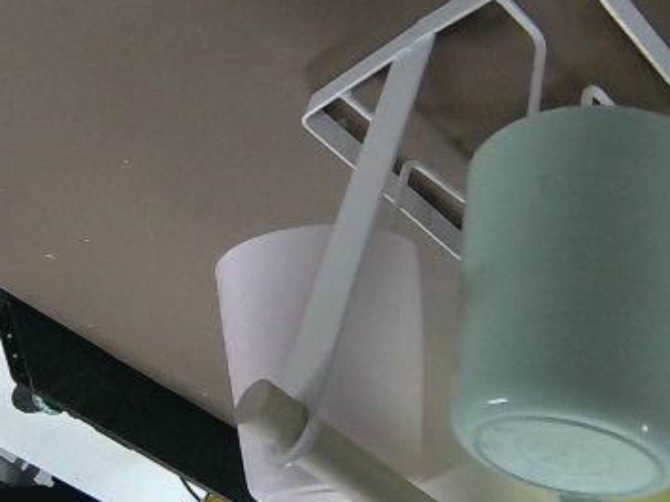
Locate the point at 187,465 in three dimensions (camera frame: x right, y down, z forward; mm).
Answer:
(-109, 158, 647)

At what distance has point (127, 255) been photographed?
1.703 ft

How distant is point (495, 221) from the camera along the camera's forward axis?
0.771 feet

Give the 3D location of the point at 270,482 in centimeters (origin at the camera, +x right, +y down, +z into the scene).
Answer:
(-2.0, 7.2, 27.6)

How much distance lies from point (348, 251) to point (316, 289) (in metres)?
0.01

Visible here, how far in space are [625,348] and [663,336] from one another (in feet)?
0.03

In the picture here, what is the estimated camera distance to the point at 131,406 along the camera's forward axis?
635 millimetres

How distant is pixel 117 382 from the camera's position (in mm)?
635

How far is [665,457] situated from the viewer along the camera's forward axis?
0.669 ft

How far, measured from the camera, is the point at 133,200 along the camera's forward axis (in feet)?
1.55

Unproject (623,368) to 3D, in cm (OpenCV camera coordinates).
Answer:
(6.4, 2.6, 20.1)

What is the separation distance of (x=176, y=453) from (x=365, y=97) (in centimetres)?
37.4

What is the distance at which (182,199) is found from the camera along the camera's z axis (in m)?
0.46

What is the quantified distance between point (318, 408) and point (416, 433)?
2.99 inches

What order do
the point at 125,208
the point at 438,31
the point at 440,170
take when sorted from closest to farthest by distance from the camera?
the point at 438,31
the point at 440,170
the point at 125,208

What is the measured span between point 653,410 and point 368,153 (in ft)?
0.42

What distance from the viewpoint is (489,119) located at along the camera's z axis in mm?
356

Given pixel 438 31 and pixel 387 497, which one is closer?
pixel 387 497

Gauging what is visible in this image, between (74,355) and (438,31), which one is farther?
(74,355)

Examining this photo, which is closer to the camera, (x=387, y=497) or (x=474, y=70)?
(x=387, y=497)

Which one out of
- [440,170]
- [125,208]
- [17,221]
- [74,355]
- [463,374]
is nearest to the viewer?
[463,374]

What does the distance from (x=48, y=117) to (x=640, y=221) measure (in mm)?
315

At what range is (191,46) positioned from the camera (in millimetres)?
370
